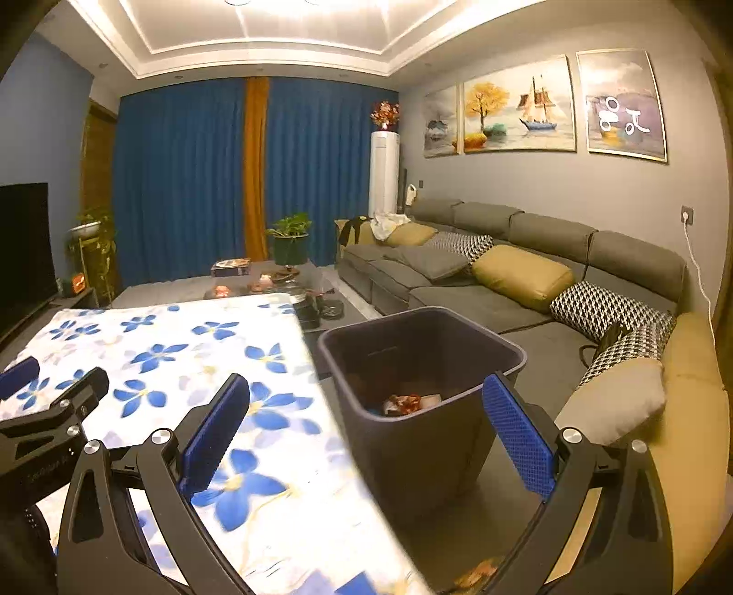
### Say the depth of the grey sofa near [466, 306].
A. 5.35 m B. 2.72 m C. 1.38 m D. 0.70 m
C

### Which has the lower depth value, the low coffee table near [275, 283] or the dark grey trash bin near [412, 366]?
A. the low coffee table B. the dark grey trash bin
B

### Tell me how far it is between the grey sofa near [466, 306] and the low coffee table near [275, 283].
A. 1.93 m B. 0.93 m C. 1.34 m
B

### Looking at this photo, would you say the point at [177, 148] is nearer to the camera than the point at [172, 425]?
A. Yes B. No
B

### Along the viewing direction, how far away is the point at [135, 288]?
A. 2.58 m B. 1.53 m C. 0.91 m
A

### What's the depth to the point at [490, 159]?
A. 0.45 m B. 2.07 m C. 1.24 m D. 0.75 m
B

